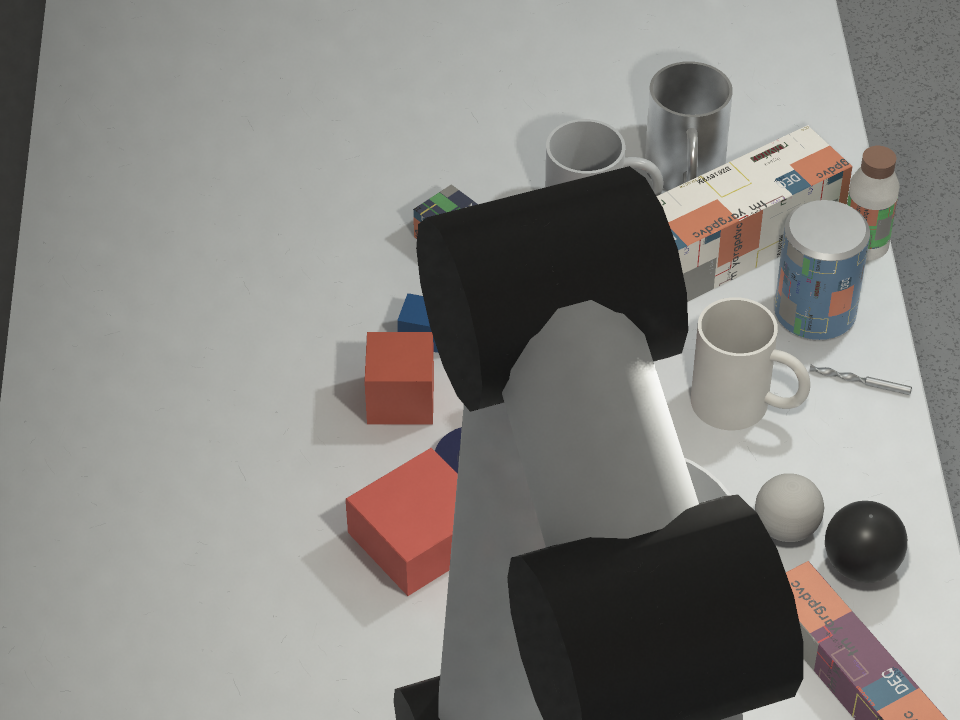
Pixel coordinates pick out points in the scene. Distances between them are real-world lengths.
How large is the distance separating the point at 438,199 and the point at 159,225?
0.867ft

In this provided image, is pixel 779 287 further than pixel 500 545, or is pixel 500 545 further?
pixel 779 287

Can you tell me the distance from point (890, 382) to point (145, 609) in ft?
2.209

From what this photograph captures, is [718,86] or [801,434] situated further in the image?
[718,86]

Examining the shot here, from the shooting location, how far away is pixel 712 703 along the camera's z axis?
1142 mm

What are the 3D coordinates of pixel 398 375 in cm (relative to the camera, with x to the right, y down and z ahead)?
(-6.9, 1.3, 203.9)

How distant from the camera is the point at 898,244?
330.7cm

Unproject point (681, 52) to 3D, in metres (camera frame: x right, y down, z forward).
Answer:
(0.202, -0.308, 2.401)

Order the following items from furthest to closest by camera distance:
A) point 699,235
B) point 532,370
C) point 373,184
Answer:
point 373,184 > point 699,235 > point 532,370

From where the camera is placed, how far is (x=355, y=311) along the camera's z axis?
7.108ft

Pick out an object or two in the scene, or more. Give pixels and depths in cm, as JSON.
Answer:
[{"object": "ball", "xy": [866, 541], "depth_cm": 191.6}]

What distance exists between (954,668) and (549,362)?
2.688 ft

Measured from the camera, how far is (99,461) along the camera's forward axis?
2051 millimetres

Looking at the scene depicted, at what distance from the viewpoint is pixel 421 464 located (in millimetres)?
1986

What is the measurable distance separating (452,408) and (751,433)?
26.0cm

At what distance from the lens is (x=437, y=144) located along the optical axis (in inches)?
91.05

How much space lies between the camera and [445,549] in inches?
76.63

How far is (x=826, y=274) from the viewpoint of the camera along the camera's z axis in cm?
207.3
